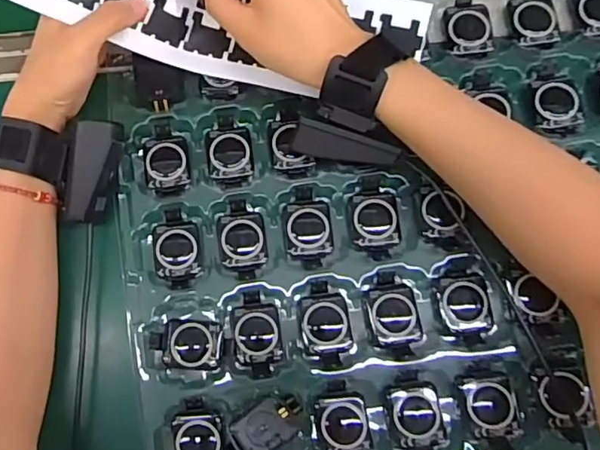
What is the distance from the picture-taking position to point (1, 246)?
32.8 cm

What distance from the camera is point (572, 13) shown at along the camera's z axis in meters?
0.44

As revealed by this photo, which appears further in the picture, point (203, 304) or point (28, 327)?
point (203, 304)

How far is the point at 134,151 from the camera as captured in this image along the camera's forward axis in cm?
39.4

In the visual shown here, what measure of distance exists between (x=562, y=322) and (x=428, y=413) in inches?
4.18

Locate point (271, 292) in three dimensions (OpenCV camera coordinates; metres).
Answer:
(-0.021, 0.047, 0.388)

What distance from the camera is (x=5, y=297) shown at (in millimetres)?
326

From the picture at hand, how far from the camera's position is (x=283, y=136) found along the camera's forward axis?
15.77 inches

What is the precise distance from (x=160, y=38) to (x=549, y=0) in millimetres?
284

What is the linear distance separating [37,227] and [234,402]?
174 mm

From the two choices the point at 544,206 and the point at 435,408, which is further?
the point at 435,408

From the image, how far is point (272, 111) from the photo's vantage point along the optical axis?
1.347 feet

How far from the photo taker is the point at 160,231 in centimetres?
38.2

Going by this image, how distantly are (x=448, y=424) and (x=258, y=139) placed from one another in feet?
0.76

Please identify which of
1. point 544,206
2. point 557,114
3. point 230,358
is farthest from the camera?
point 557,114

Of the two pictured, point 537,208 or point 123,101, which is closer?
point 537,208

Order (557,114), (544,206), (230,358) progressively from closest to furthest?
(544,206)
(230,358)
(557,114)

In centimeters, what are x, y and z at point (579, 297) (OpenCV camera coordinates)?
(15.8, 4.2, 35.0)

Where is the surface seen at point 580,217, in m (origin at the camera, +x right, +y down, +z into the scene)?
(0.148, -0.004, 0.326)

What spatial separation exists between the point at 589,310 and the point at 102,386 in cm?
31.1

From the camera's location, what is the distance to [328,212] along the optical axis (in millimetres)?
398

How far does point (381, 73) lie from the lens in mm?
329

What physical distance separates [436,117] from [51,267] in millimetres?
263
